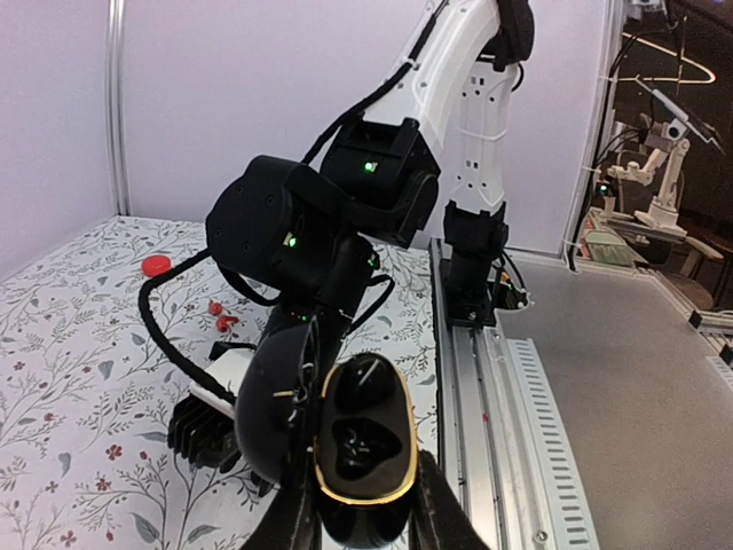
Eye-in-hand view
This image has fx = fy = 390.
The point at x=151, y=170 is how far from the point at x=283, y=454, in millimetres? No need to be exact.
about 901 mm

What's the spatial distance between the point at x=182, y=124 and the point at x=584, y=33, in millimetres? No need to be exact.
about 831 mm

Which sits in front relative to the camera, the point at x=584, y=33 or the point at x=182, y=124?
the point at x=584, y=33

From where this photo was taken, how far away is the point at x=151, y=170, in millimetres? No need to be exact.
about 788 mm

